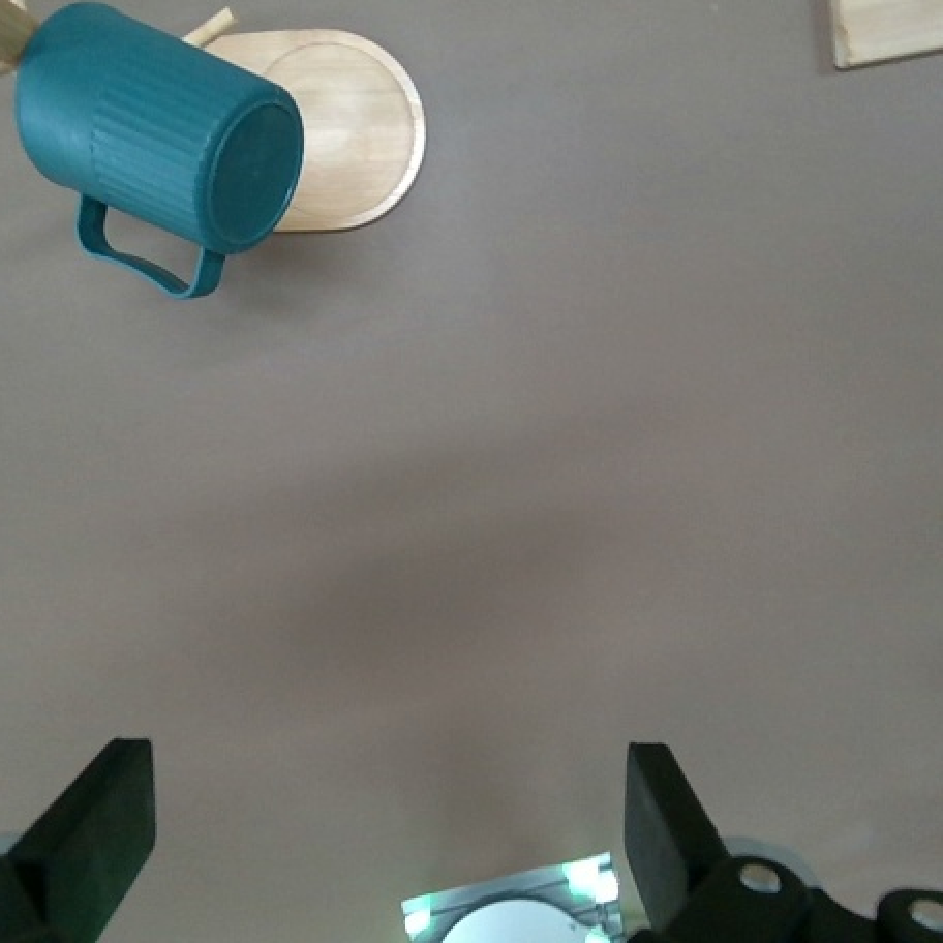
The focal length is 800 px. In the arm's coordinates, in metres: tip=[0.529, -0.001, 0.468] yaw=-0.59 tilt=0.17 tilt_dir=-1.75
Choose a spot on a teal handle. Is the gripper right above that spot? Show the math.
Teal handle: pixel (92, 218)
Where the gripper would land: (389, 391)
Error right in the image ≈ -0.140 m
Error up in the image ≈ 0.123 m
Image right, in the arm's axes = (cos(yaw), sin(yaw)) = (cos(-0.59), sin(-0.59)) = (0.831, -0.556)
Image up, in the arm's axes = (-sin(yaw), cos(yaw)) = (0.556, 0.831)
Move = error right * image right + error up * image up = -0.140 * (0.831, -0.556) + 0.123 * (0.556, 0.831) = (-0.048, 0.180) m
Target = tip + move = (0.529, -0.001) + (-0.048, 0.180) = (0.481, 0.179) m
Distance to move = sqrt((-0.048)^2 + 0.180^2) = 0.186 m
Lined up (within 0.02 m)? 0.186 >= 0.02, so no
